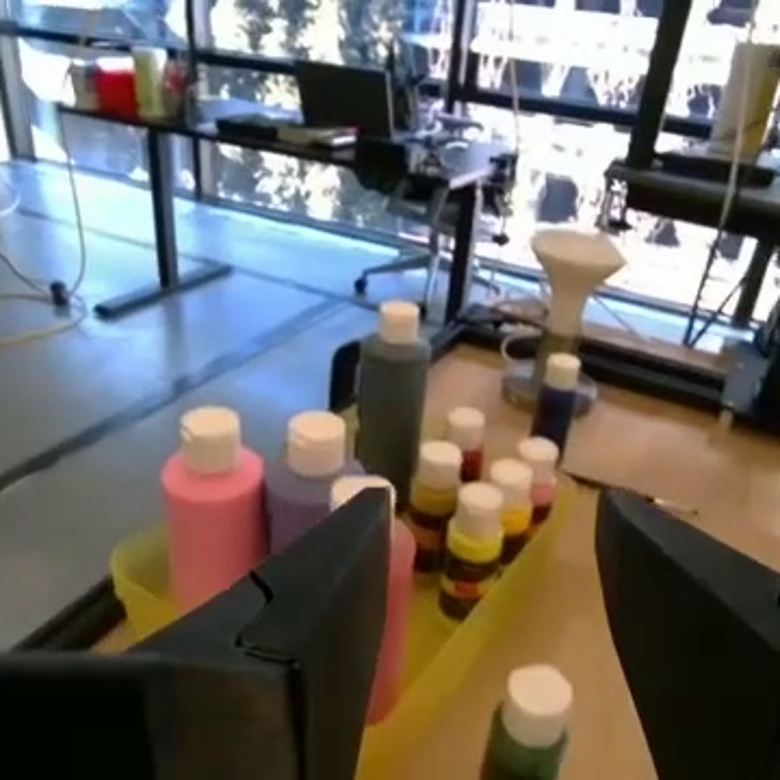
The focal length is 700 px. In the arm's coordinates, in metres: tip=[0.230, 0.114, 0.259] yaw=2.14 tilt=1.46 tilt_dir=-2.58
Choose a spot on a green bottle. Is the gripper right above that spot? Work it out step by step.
Green bottle: at (529, 737)
Going straight down, the gripper lands: below the picture
Offset right in the picture ~ 0.054 m
Offset up in the picture ~ 0.109 m
Picture right, in the arm's axes = (cos(yaw), sin(yaw)) = (cos(2.14), sin(2.14)) = (-0.539, 0.842)
Picture up, in the arm's axes = (-sin(yaw), cos(yaw)) = (-0.842, -0.539)
Move = offset right * picture right + offset up * picture up = 0.054 * (-0.539, 0.842) + 0.109 * (-0.842, -0.539) = (-0.121, -0.013) m
New position = tip + move = (0.230, 0.114) + (-0.121, -0.013) = (0.109, 0.101) m
Length of the move = sqrt((-0.121)**2 + (-0.013)**2) = 0.122 m
Lined up (within 0.02 m)? 0.122 >= 0.02, so no
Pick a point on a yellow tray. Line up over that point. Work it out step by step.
Yellow tray: at (427, 690)
Going straight down, the gripper lands: below the picture
Offset right in the picture ~ 0.016 m
Offset up in the picture ~ 0.163 m
Picture right, in the arm's axes = (cos(yaw), sin(yaw)) = (cos(2.14), sin(2.14)) = (-0.539, 0.842)
Picture up, in the arm's axes = (-sin(yaw), cos(yaw)) = (-0.842, -0.539)
Move = offset right * picture right + offset up * picture up = 0.016 * (-0.539, 0.842) + 0.163 * (-0.842, -0.539) = (-0.146, -0.074) m
New position = tip + move = (0.230, 0.114) + (-0.146, -0.074) = (0.084, 0.040) m
Length of the move = sqrt((-0.146)**2 + (-0.074)**2) = 0.164 m
Lined up before moving (within 0.02 m)? 0.164 >= 0.02, so no
